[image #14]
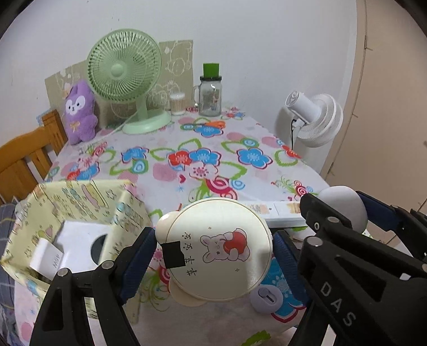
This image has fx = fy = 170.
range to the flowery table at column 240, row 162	37.6 cm.
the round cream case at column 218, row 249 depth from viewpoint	10.4 cm.
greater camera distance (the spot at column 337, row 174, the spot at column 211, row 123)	The spot at column 337, row 174.
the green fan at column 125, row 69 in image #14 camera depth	32.7 cm.
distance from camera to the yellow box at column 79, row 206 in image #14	20.2 cm.
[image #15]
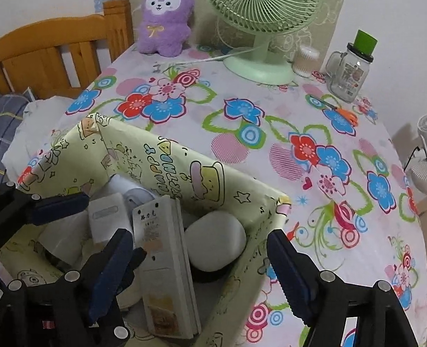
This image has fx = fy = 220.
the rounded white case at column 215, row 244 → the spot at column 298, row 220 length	12.9 cm.
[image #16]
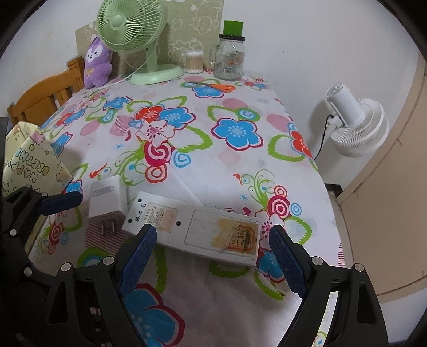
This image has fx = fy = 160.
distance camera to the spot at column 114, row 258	7.0 cm.
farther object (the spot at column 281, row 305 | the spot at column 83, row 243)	The spot at column 83, row 243.
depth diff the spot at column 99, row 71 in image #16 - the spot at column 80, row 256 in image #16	24.7 cm.
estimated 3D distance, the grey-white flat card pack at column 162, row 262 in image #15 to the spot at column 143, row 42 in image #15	50.1 cm.
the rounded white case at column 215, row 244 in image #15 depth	17.4 cm.
